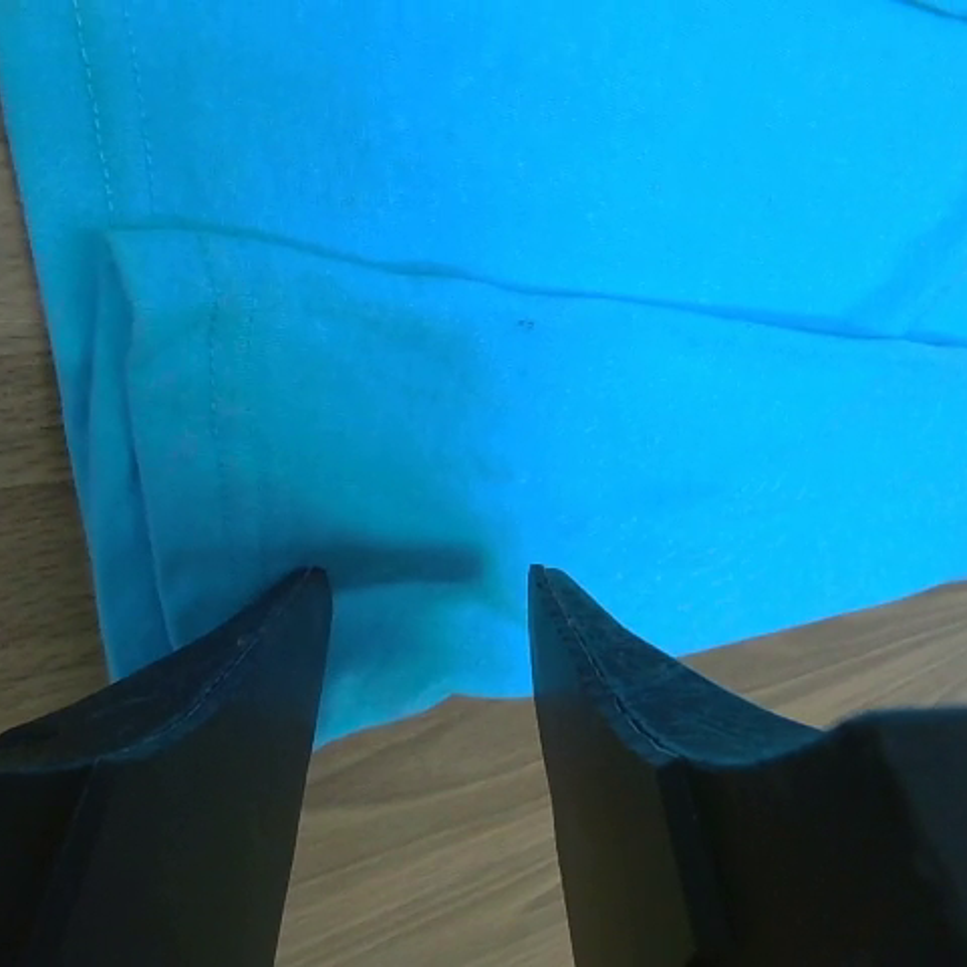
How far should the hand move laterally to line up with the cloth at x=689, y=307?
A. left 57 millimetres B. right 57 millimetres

B

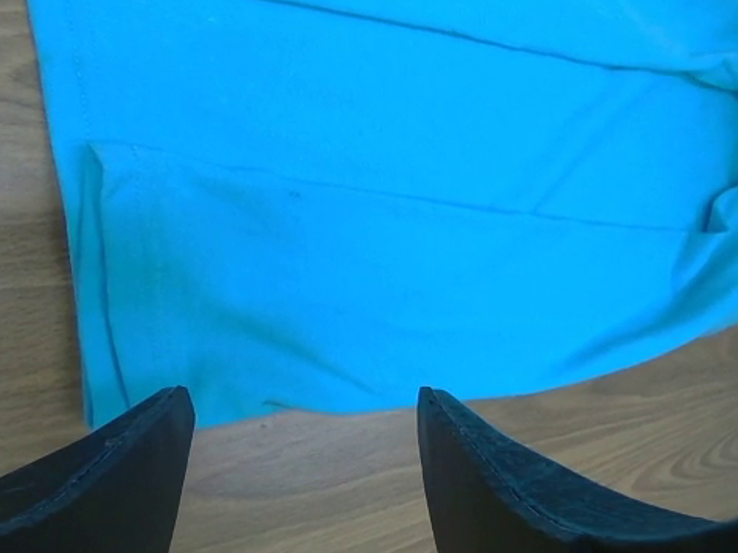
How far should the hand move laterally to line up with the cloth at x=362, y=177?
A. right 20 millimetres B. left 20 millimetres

A

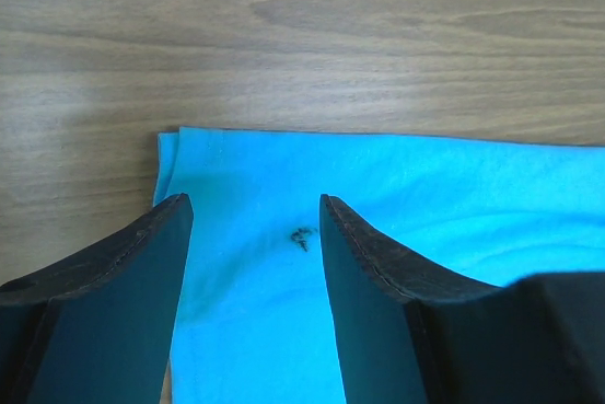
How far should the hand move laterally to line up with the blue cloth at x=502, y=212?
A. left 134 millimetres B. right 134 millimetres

B

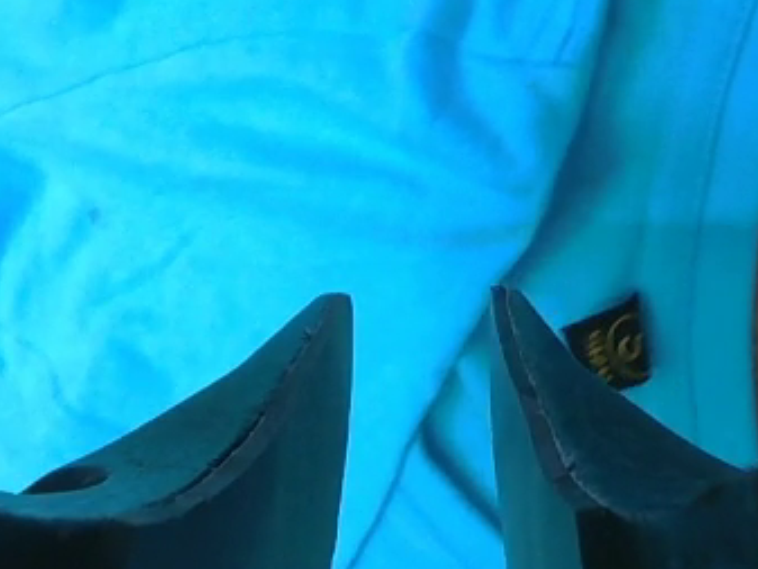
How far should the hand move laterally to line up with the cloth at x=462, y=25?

right 8 millimetres

